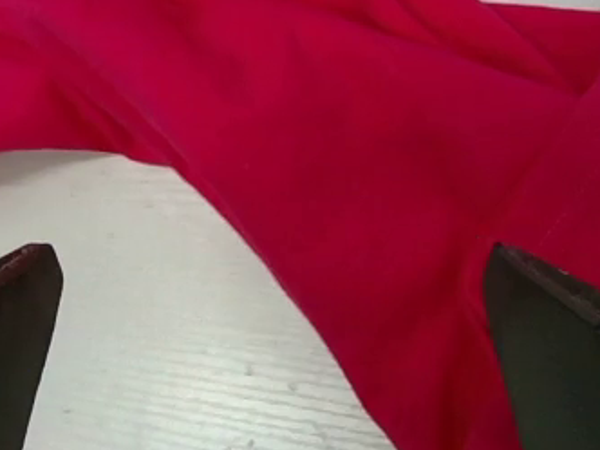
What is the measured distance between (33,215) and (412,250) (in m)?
0.16

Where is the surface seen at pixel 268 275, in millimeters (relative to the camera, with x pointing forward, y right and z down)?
(266, -12, 18)

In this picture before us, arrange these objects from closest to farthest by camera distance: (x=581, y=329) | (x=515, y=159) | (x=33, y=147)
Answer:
1. (x=581, y=329)
2. (x=515, y=159)
3. (x=33, y=147)

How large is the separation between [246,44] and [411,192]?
7.4cm

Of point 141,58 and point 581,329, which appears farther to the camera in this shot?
point 141,58

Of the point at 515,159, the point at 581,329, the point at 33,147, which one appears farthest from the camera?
the point at 33,147

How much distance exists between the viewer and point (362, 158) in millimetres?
230

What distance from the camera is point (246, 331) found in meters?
0.27

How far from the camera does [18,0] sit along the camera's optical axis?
0.809ft

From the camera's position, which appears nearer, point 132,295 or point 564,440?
point 564,440

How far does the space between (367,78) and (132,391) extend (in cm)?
15.1

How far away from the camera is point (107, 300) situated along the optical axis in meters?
0.28

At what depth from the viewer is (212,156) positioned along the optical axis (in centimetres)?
22.9

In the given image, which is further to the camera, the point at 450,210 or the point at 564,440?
the point at 450,210

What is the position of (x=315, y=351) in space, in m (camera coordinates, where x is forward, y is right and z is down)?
(0.261, 0.005, 0.045)

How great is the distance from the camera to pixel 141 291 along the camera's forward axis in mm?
280

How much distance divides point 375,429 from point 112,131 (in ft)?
0.48

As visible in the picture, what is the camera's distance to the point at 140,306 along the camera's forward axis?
28.0 centimetres

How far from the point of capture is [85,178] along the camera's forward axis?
0.29 meters

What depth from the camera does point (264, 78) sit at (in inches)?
9.11

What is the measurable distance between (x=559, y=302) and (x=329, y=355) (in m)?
0.15

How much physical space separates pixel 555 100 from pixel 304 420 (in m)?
0.14

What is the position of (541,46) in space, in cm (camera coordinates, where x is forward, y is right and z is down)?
(23.8, 8.1, -6.0)
